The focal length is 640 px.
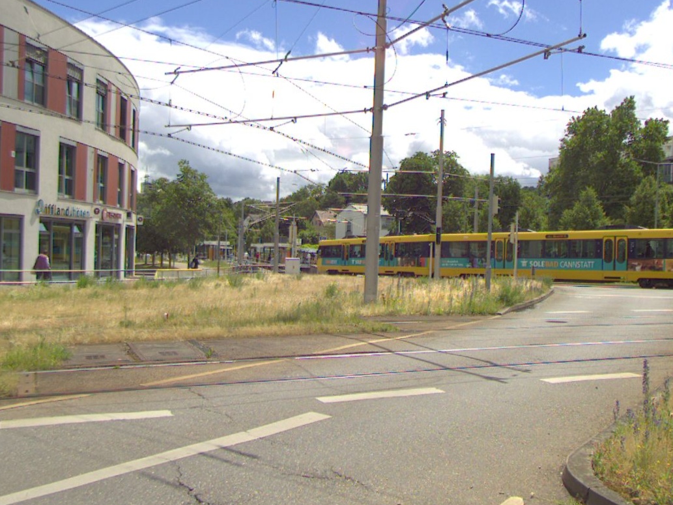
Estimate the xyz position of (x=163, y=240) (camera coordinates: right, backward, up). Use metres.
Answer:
(-15.00, -54.73, 1.04)

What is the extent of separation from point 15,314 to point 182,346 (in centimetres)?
528

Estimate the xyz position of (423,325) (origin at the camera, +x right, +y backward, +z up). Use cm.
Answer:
(170, -1275, -138)

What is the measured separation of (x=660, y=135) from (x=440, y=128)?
48.6 m

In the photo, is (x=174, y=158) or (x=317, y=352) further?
(x=174, y=158)

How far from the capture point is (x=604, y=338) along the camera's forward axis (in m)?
11.6

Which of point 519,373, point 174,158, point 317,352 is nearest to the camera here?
point 519,373

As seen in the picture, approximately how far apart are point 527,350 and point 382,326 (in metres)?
3.29

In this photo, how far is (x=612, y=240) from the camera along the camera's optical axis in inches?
1677

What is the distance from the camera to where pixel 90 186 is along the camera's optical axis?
114 ft

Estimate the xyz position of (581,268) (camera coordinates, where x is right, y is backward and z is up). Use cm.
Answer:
(1551, -4146, -100)

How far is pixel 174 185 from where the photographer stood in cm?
4554

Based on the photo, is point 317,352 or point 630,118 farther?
point 630,118

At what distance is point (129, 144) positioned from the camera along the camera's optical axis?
4253 centimetres

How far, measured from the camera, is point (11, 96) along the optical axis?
28.0 m

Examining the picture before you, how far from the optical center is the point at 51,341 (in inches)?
348

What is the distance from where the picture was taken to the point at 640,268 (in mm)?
39258

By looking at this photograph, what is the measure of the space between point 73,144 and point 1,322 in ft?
76.9

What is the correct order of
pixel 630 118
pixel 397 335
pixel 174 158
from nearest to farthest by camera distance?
pixel 397 335 < pixel 174 158 < pixel 630 118

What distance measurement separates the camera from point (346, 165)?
41789 mm

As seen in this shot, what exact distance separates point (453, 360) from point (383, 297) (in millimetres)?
6755

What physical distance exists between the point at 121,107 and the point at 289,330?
33.0 m

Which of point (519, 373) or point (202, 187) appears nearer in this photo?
point (519, 373)
